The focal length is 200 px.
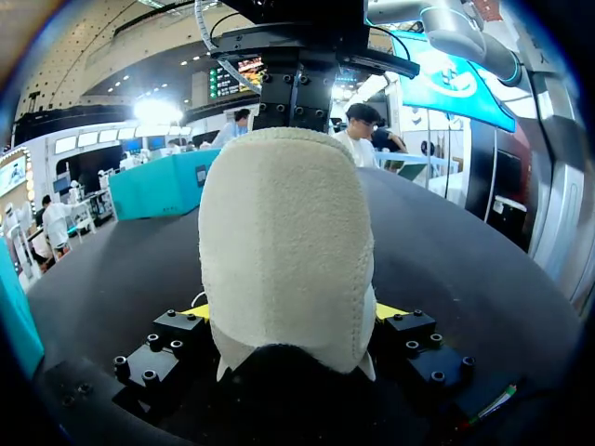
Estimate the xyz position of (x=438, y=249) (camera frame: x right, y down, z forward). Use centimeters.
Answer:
(18.4, 2.8, 20.4)

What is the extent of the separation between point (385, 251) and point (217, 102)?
20.278ft

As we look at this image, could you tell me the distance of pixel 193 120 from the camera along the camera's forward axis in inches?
188.05

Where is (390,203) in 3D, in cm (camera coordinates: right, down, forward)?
(20.3, -5.2, 38.2)

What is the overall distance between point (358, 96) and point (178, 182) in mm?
5656

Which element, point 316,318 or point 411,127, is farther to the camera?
point 411,127

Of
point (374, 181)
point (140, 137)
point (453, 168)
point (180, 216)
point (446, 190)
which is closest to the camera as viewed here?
point (180, 216)

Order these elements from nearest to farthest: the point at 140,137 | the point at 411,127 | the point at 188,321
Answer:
the point at 188,321 < the point at 411,127 < the point at 140,137

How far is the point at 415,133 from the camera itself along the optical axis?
3266 mm

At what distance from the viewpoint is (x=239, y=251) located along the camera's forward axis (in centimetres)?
5.4

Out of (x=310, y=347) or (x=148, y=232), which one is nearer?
(x=310, y=347)

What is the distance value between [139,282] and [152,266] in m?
0.04

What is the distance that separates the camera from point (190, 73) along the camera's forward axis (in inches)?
162.77

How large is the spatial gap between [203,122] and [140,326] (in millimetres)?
6299

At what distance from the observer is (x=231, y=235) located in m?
0.06

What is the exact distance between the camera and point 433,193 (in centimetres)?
44.4

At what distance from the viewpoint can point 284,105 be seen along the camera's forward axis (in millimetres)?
100

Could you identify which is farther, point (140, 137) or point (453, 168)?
point (140, 137)

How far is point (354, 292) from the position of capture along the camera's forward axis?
2.11 inches

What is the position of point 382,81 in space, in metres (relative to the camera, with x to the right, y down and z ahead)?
(2.383, -4.013, 3.890)

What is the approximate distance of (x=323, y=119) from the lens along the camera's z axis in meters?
0.10

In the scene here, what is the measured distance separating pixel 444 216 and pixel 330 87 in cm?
34.1
